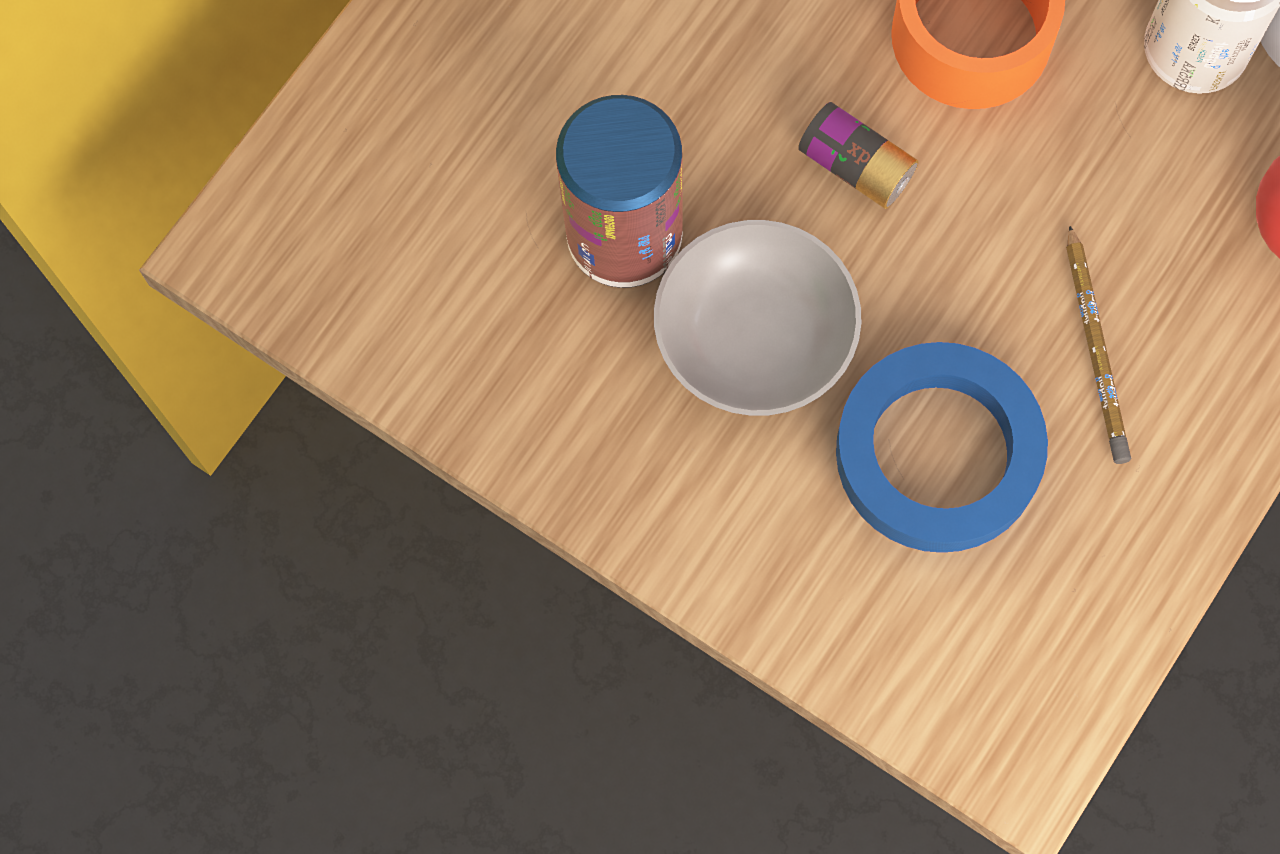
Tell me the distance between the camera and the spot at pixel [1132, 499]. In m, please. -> Roughly 1.2m from the viewpoint.
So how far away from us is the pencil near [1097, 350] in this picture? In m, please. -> I'd estimate 1.2m.
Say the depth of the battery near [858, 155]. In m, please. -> Approximately 1.2m.
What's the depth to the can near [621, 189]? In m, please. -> Close to 1.1m.
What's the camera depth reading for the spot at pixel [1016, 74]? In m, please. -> Estimated at 1.2m.
